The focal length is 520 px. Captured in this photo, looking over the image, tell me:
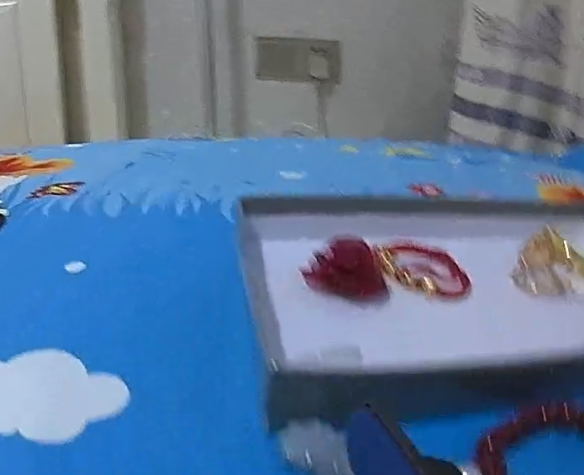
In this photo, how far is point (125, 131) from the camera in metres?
1.009

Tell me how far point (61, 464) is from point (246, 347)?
0.104 m

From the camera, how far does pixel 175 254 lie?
1.063ft

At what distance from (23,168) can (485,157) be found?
520mm

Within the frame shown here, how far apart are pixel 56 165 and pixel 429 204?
34.0 centimetres

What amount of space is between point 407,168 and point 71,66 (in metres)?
0.728

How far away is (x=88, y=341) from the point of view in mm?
233

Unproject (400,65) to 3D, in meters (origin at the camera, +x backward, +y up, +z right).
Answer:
(-1.058, 0.361, 0.248)

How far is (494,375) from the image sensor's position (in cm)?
19.6

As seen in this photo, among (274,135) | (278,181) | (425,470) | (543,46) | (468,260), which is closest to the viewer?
(425,470)

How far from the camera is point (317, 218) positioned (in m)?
0.342

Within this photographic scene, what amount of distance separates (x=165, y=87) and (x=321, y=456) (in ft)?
3.117

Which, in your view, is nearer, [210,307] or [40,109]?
[210,307]

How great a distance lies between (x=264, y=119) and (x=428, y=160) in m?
0.558

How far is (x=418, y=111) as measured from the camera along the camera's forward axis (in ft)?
3.621

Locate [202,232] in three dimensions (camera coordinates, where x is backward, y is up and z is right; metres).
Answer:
(-0.357, 0.004, -0.062)

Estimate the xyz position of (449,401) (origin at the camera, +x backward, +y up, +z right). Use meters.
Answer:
(-0.201, -0.064, 0.068)

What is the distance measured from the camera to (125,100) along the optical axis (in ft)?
3.242

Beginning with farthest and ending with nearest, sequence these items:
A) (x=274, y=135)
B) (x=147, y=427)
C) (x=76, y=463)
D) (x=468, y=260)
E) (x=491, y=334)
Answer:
(x=274, y=135) > (x=468, y=260) > (x=491, y=334) > (x=147, y=427) > (x=76, y=463)

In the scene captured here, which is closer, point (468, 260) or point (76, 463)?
point (76, 463)

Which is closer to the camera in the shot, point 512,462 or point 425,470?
point 425,470

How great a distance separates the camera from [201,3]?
3.078 ft

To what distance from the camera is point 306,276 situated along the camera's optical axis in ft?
0.943
